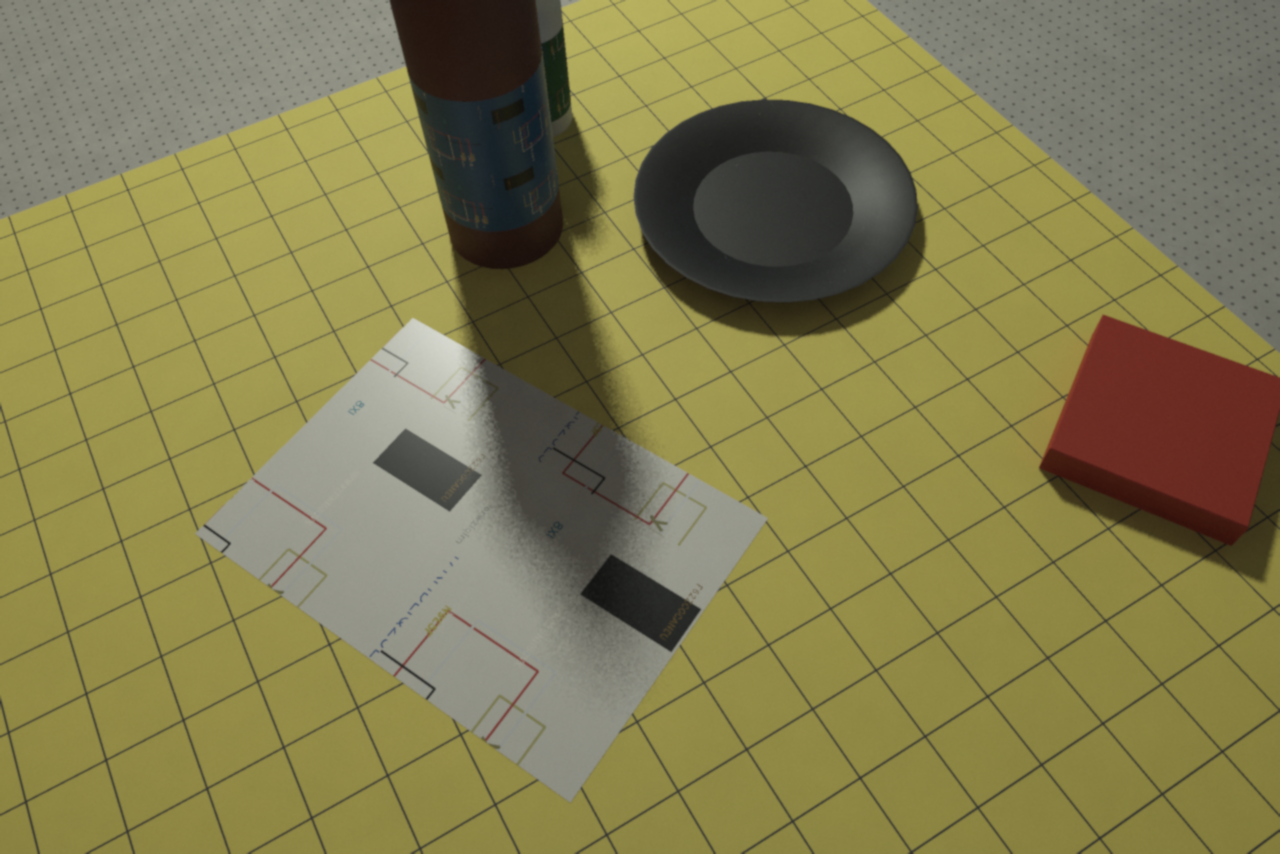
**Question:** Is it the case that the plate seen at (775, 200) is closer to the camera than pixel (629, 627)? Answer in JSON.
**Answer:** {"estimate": false}

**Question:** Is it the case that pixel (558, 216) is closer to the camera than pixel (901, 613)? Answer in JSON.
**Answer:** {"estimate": false}

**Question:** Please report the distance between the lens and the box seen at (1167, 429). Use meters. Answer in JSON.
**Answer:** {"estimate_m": 0.669}

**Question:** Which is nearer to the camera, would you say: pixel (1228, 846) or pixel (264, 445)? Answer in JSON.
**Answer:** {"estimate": "pixel (1228, 846)"}

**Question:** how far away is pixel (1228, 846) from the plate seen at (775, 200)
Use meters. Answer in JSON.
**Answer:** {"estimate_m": 0.514}

